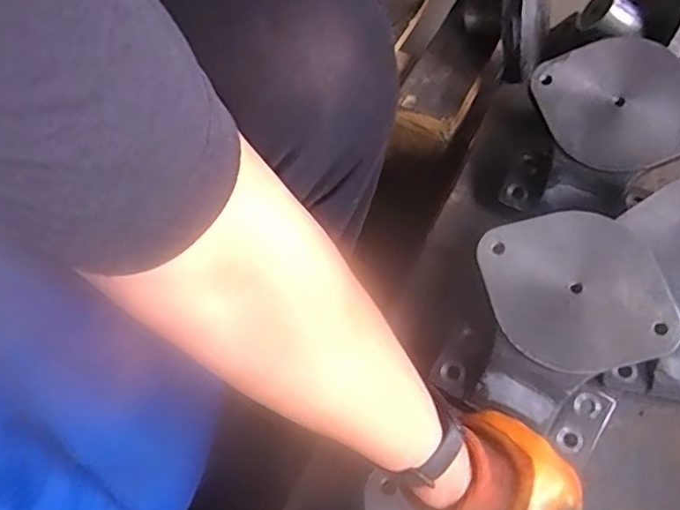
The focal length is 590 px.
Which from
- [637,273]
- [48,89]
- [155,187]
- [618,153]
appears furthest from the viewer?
[618,153]

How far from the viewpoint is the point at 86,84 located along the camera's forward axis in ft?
0.550

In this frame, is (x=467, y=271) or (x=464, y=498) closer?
(x=464, y=498)

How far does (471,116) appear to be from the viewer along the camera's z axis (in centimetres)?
82.1

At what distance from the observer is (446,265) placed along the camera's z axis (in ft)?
2.015

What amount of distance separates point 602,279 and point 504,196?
0.153 m

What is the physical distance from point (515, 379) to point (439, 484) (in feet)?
0.574

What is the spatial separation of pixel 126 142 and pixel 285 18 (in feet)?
0.305

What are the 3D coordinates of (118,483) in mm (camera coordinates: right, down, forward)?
(-164, 170, 442)

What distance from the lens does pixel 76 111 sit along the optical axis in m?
0.169

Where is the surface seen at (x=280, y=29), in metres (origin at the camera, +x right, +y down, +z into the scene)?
(-0.024, -0.090, 0.239)

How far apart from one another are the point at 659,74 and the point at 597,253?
0.204 meters

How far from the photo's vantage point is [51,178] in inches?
7.02

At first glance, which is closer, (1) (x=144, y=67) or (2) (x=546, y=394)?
(1) (x=144, y=67)

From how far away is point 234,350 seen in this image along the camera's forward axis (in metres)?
0.266

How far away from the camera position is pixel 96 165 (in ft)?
0.589

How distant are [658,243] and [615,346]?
0.327 ft

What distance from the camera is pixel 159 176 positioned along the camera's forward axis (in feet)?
0.638

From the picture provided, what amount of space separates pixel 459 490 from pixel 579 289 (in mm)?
216

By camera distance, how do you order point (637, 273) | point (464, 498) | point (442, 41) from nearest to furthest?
point (464, 498) → point (637, 273) → point (442, 41)

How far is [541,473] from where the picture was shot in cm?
38.9

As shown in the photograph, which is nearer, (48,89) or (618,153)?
(48,89)

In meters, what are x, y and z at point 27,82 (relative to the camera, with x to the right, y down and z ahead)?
(-0.083, -0.046, 0.158)
